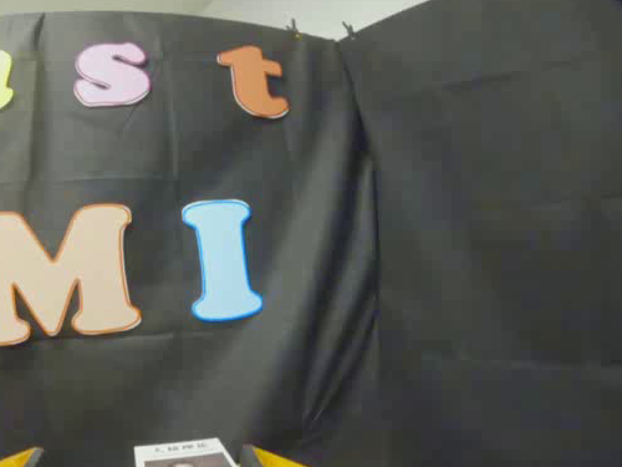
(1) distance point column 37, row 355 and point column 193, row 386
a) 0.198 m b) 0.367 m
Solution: b
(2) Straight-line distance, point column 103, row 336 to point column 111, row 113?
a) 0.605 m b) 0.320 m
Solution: a
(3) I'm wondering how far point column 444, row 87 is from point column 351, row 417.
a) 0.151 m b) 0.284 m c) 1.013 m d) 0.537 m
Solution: c
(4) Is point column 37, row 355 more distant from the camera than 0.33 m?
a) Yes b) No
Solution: a
